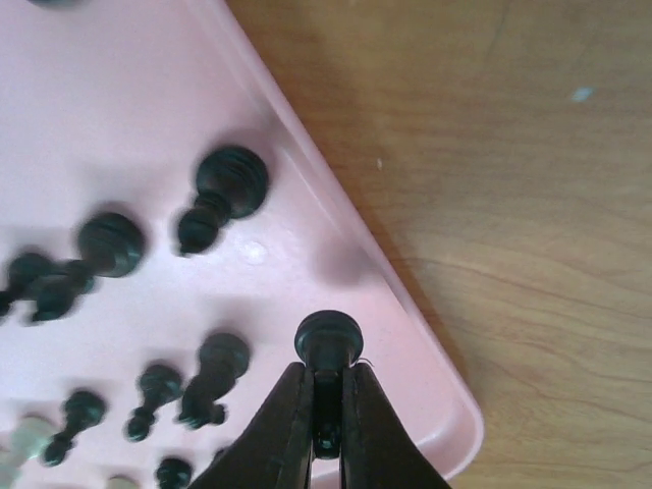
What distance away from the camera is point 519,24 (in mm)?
86

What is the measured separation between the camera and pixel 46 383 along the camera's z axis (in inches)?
5.91

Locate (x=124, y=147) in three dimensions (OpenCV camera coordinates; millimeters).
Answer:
(-52, -25, 103)

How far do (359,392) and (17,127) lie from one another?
4.22 inches

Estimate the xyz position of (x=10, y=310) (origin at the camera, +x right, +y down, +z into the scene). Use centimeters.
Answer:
(-8.9, 1.9, 11.1)

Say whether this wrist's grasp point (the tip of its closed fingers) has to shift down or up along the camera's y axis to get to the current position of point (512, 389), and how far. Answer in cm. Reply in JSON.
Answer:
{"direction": "down", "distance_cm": 1.8}

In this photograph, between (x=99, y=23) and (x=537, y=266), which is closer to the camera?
(x=99, y=23)

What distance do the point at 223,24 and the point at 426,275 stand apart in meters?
0.084

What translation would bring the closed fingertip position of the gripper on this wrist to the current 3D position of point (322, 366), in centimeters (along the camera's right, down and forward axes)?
(-0.2, -0.6, -0.4)

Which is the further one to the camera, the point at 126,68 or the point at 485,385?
the point at 485,385

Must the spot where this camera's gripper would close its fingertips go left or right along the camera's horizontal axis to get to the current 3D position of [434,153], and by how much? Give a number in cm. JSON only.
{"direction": "right", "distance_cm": 2.6}

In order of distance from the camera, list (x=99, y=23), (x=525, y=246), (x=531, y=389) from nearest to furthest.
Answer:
(x=99, y=23), (x=525, y=246), (x=531, y=389)

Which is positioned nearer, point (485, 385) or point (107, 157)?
point (107, 157)

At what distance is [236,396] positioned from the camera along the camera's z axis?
14.7 cm

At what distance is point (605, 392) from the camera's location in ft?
0.454

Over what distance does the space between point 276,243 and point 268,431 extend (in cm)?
5.9

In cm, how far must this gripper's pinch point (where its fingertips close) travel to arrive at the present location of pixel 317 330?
1.4

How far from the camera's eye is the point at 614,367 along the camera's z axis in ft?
0.434

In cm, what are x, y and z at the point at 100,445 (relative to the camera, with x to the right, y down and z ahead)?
(-9.6, 8.6, 16.8)

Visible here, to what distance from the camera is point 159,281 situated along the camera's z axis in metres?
0.123

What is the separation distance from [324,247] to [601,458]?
0.144 metres

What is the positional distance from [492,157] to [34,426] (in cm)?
19.6

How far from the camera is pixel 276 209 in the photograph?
109 mm

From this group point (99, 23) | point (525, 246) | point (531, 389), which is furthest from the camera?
point (531, 389)

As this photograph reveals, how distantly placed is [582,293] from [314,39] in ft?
0.343

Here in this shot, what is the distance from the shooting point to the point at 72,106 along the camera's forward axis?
9.9cm

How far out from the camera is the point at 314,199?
10.7 cm
